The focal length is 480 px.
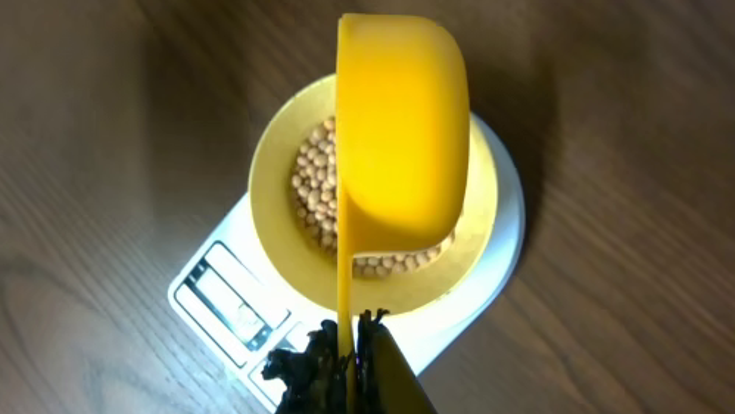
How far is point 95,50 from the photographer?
1.089ft

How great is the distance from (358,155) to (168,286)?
277mm

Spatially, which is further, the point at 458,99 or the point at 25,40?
the point at 25,40

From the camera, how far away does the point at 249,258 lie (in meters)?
0.30

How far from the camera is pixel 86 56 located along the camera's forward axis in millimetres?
333

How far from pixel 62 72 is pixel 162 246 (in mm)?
151

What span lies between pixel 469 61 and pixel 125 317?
0.29m

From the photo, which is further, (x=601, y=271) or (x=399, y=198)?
(x=601, y=271)

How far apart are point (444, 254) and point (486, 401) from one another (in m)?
0.11

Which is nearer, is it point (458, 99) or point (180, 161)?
point (458, 99)

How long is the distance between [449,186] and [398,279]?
162 millimetres

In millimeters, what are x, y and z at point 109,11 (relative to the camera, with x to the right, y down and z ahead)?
(-187, -142, 330)

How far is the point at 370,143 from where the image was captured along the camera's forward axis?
0.10 meters

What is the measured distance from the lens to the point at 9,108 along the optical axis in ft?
1.13

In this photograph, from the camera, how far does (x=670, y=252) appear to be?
286 millimetres

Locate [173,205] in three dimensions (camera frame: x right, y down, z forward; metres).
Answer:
(-0.136, -0.001, 0.327)

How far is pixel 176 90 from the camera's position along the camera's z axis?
324 millimetres

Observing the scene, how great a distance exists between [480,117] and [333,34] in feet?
0.36

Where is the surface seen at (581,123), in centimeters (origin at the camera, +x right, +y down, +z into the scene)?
(12.7, -5.0, 29.1)

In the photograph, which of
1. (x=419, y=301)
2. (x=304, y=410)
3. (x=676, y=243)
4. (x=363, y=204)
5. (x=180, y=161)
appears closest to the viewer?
(x=304, y=410)

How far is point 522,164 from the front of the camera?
0.30 meters

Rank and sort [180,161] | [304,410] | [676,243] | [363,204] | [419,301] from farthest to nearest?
[180,161] → [676,243] → [419,301] → [363,204] → [304,410]

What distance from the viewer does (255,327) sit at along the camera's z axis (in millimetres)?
303
